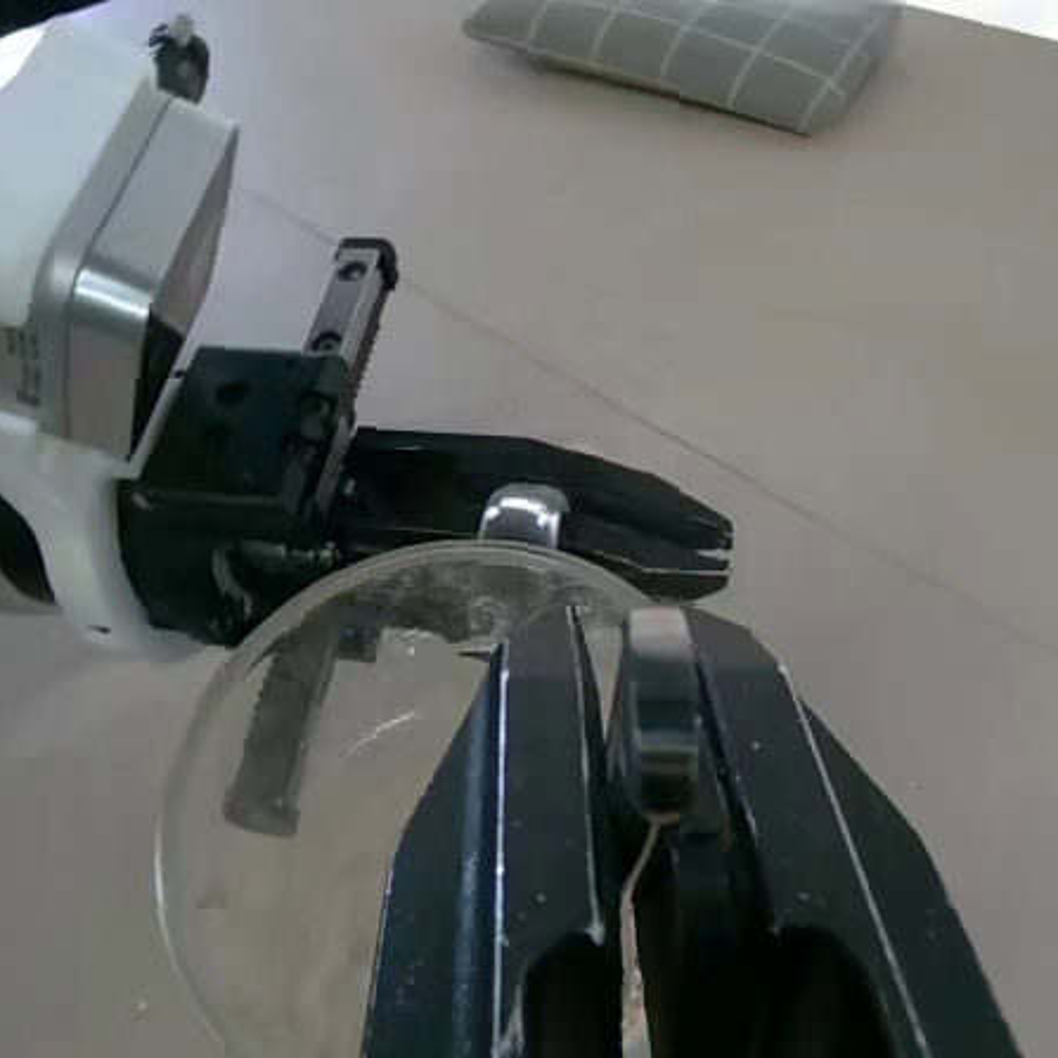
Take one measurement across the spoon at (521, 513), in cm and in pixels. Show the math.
Real size ≈ 1.4 cm
Endpoints: (486, 509), (561, 519)
Size in pixels = sqrt((561 - 486)^2 + (519 - 509)^2) = 76 px
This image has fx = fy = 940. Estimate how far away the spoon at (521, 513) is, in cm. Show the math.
Depth = focal length * real size / size in pixels = 940 * 1.4 / 76 = 17.3 cm
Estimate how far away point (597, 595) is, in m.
0.147
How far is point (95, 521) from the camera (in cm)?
17.0
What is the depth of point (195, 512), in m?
0.161
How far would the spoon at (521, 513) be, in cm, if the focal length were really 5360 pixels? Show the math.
Depth = focal length * real size / size in pixels = 5360 * 1.4 / 76 = 98.7 cm
